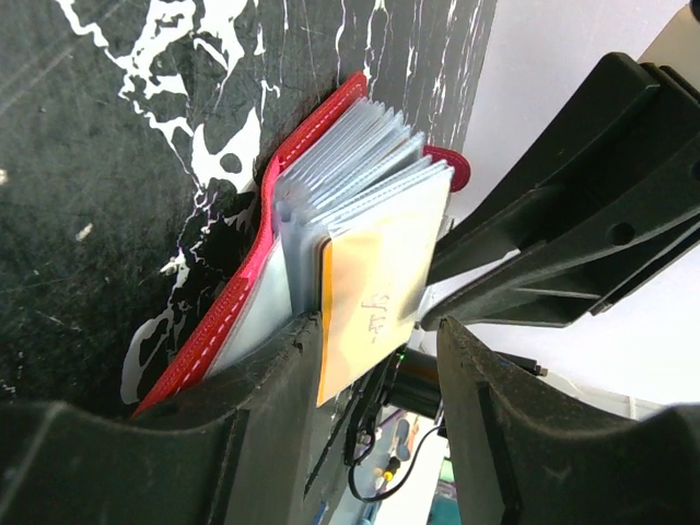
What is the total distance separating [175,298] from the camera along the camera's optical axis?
113 millimetres

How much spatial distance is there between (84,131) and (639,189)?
0.167 m

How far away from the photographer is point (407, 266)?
0.557 feet

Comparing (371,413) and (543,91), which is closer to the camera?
(371,413)

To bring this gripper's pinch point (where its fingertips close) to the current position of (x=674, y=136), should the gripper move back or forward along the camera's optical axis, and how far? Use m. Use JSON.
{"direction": "forward", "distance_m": 0.020}

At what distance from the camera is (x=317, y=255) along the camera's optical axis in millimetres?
134

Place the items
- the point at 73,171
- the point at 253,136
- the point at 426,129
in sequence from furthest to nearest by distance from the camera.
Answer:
the point at 426,129 > the point at 253,136 > the point at 73,171

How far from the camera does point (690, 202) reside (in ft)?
0.493

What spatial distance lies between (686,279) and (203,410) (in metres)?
0.681

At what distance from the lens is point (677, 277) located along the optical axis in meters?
0.581

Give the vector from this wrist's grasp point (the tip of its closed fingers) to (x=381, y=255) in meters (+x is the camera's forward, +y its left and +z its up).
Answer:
(0.004, -0.001, 0.021)

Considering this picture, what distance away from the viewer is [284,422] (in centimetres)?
9.6

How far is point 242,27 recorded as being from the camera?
0.106 m

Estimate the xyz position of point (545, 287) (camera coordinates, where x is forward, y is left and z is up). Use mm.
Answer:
(188, -80, -10)

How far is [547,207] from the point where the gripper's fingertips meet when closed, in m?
0.109

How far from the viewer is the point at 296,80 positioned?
0.137 metres

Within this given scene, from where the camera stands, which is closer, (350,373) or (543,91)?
(350,373)

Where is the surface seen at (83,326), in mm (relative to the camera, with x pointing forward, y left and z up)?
(89, 48, -12)

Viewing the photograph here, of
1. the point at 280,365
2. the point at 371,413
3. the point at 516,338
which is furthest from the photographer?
the point at 516,338

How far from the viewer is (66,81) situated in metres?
0.072

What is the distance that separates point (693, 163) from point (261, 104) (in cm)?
14.1

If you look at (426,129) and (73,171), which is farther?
(426,129)

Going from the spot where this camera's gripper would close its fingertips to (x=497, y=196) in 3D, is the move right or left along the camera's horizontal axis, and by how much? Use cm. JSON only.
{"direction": "right", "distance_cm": 5.4}

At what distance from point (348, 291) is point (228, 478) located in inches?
3.60

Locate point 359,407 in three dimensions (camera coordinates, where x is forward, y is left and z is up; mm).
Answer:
(409, -9, -126)

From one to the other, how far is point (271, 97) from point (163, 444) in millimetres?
101
